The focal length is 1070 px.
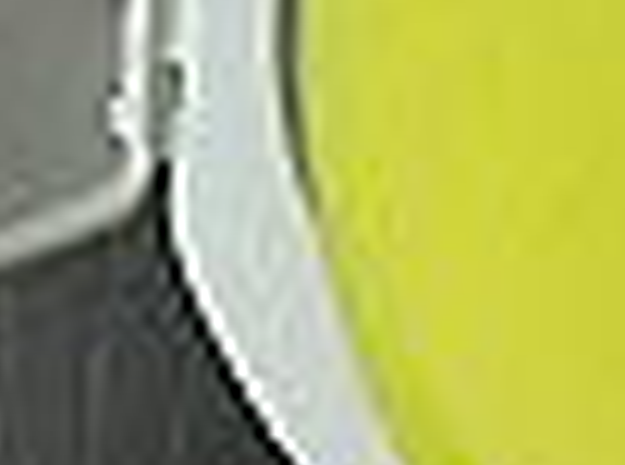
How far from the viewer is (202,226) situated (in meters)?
0.488

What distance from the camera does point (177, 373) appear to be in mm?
960

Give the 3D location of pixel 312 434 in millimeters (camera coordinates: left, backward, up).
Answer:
(-2, -414, -75)

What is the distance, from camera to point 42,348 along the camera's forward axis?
88.5cm

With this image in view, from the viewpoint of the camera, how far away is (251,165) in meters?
0.451

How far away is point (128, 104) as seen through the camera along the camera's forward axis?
0.505m

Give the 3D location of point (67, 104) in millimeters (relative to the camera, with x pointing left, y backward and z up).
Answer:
(106, -505, 58)

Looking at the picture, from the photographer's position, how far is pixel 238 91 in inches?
17.86

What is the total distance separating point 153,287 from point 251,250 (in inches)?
18.26

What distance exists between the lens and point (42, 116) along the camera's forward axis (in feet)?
1.657

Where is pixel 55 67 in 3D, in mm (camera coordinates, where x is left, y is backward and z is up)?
(111, -499, 74)

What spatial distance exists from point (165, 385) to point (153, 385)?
0.011 m

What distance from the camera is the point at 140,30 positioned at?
48.8 centimetres

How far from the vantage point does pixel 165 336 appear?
0.934 metres
